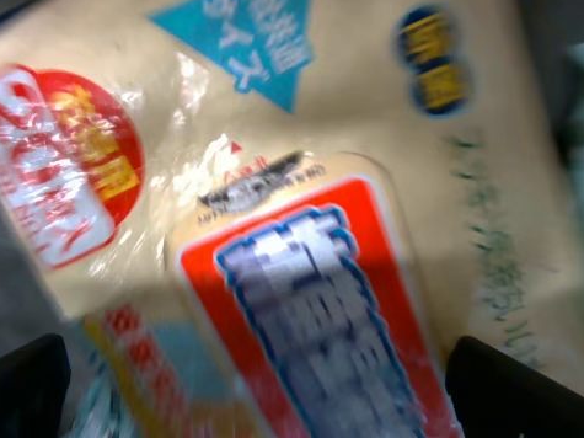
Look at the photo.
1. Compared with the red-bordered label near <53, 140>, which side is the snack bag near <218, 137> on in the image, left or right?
right
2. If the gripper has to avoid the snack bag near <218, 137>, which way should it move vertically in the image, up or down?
down
